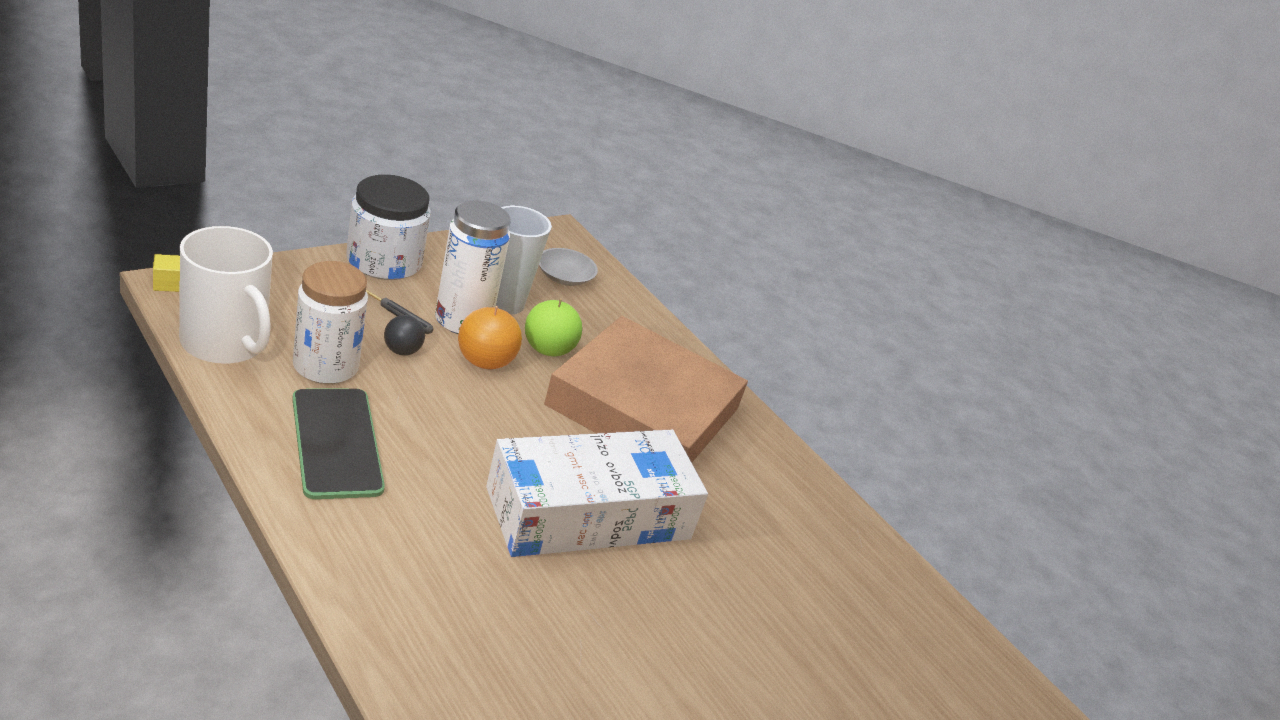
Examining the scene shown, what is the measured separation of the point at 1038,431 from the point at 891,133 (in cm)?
143.2

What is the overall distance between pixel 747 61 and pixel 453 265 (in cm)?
278.2

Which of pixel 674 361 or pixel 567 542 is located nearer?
pixel 567 542

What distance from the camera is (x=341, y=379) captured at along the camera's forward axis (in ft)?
3.695

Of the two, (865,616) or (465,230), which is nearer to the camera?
(865,616)

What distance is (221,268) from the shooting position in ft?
3.741

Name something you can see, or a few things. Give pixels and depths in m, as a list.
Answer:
- jar (388, 227): 1.251 m
- ball (404, 335): 1.168 m

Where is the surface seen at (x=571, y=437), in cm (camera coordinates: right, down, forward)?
(-6.5, 7.3, 105.9)

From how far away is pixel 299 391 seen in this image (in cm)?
109.8

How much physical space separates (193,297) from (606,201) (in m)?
2.065

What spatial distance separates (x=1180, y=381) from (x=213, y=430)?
2.751 metres

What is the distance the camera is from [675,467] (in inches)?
41.78

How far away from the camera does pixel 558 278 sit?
1.358 metres

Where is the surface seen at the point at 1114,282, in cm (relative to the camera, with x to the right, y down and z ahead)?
(146.5, -23.9, 346.9)

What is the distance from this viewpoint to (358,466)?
103.6 centimetres

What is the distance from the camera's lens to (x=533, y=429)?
45.33 inches

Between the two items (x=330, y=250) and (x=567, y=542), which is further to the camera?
(x=330, y=250)

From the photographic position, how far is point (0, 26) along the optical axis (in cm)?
302.6
